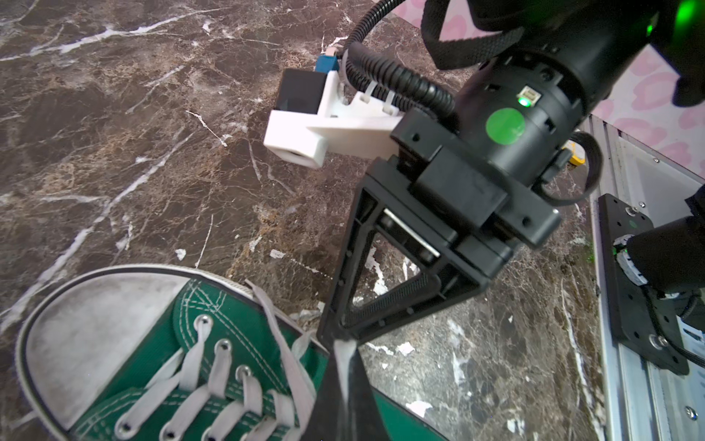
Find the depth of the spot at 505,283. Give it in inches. It's about 9.5 in away.
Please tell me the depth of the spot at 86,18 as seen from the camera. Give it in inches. About 10.4 in from the camera.
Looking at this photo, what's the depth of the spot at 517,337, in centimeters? I'd say 21.7 cm.
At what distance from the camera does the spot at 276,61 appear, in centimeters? 30.8 cm or so.
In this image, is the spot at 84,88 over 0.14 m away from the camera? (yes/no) yes
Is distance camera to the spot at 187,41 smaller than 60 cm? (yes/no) yes
